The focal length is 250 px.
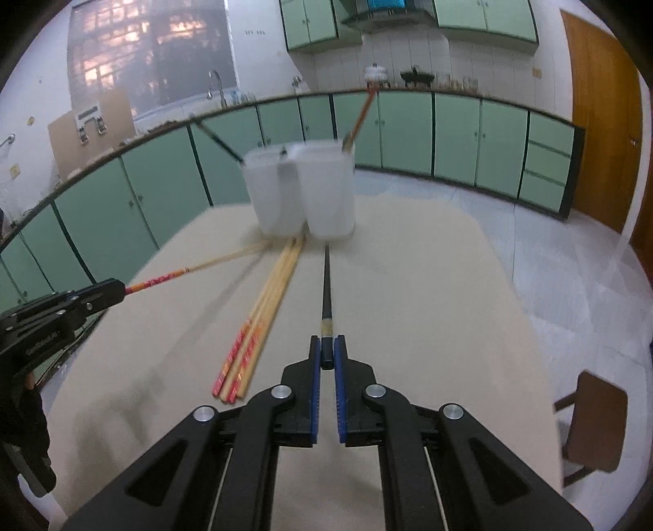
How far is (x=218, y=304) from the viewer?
0.28 meters

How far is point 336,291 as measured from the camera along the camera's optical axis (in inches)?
10.64

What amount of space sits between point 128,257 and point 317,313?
136.5 centimetres

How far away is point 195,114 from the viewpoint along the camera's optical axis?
146.9 centimetres

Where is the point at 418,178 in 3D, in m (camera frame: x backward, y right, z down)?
(-1.893, 0.774, -0.836)

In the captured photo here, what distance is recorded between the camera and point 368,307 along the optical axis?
0.25 m

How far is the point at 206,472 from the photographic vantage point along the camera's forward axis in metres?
0.04

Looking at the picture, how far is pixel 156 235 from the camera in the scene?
3.848 feet

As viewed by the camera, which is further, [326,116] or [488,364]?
[326,116]

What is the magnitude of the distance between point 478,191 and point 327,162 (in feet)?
6.17

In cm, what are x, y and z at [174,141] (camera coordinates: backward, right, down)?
(-104.5, -84.1, -75.2)

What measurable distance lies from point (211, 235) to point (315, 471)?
1.330ft

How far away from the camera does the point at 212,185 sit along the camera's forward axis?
1.35 meters

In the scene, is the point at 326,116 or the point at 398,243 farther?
the point at 326,116

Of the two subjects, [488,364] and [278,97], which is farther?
[278,97]

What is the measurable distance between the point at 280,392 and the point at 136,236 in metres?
1.46

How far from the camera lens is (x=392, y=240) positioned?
1.088ft

